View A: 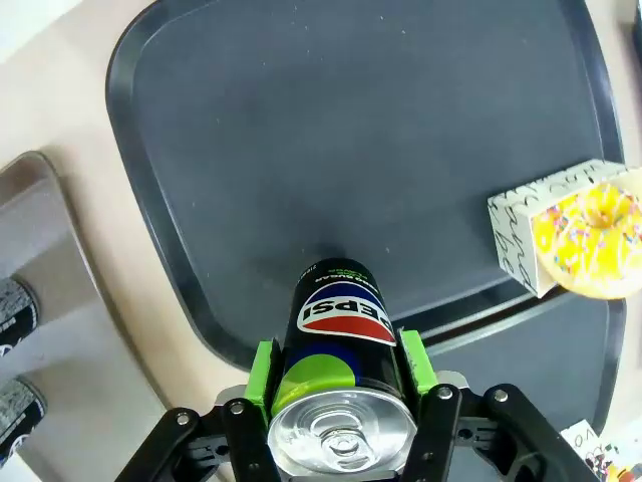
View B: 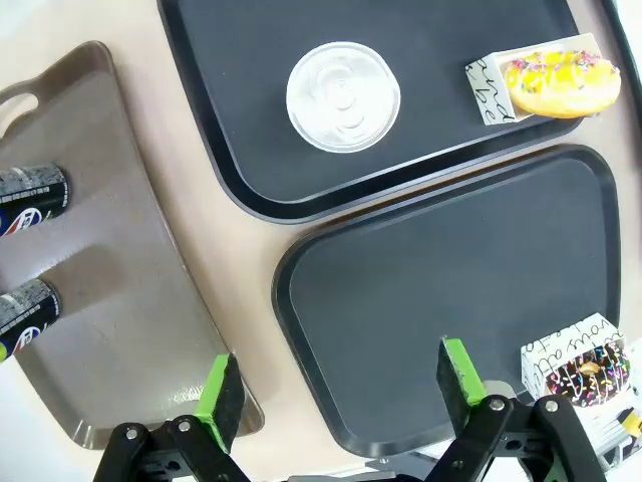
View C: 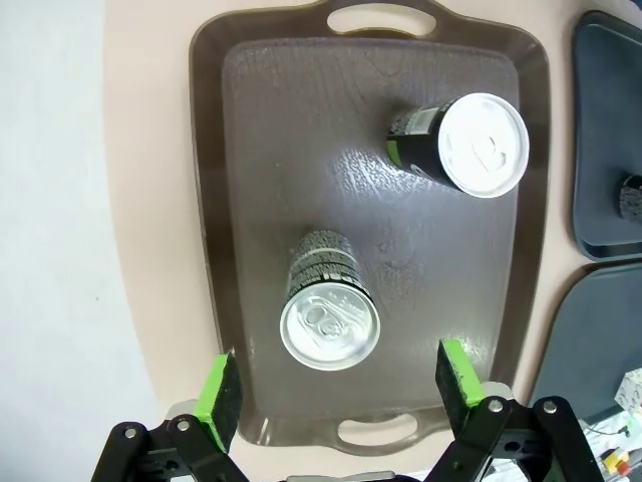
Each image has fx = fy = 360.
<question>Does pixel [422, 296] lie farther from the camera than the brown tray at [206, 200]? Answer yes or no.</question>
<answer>Yes.</answer>
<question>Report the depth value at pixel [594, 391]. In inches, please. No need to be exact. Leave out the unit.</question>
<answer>16</answer>
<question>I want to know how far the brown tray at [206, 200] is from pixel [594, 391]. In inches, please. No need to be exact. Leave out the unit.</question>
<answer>22</answer>
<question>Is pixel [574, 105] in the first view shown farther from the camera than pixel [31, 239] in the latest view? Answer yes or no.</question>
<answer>No.</answer>
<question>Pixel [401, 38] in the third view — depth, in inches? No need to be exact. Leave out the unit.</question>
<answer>9</answer>
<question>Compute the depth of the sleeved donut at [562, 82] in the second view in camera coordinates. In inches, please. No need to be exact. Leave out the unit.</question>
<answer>7</answer>
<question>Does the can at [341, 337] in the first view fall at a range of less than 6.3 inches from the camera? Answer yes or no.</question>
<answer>Yes.</answer>
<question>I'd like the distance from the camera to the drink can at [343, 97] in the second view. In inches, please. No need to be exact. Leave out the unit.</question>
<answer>6</answer>
